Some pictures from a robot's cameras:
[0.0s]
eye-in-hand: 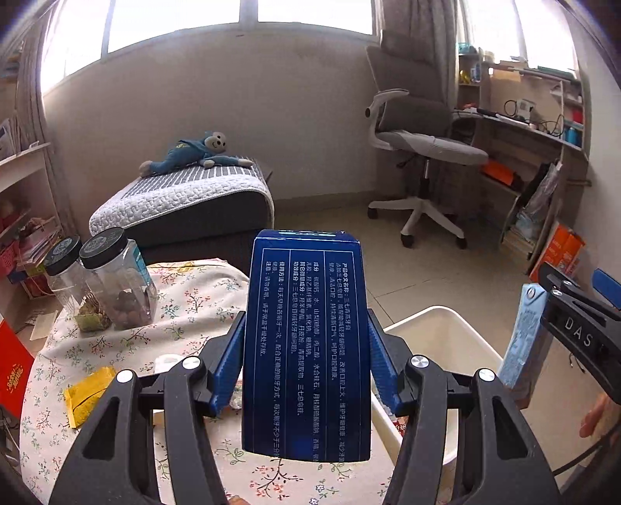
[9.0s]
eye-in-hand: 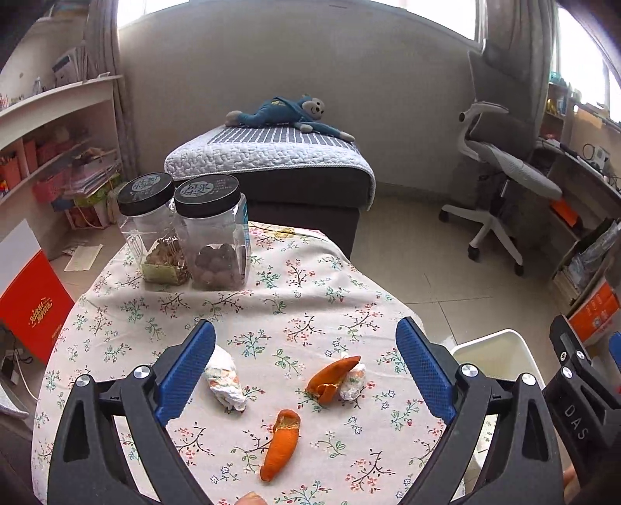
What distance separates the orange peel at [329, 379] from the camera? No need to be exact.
24 centimeters

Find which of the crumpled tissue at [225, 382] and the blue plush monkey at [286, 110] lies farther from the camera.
The blue plush monkey

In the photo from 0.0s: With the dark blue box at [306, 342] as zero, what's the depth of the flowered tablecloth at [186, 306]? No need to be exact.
29 centimeters

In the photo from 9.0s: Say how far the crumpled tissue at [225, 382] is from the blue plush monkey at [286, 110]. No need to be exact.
85 centimeters

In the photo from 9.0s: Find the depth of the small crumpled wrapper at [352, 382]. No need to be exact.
24 centimeters

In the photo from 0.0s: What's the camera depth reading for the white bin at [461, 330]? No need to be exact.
34 centimeters

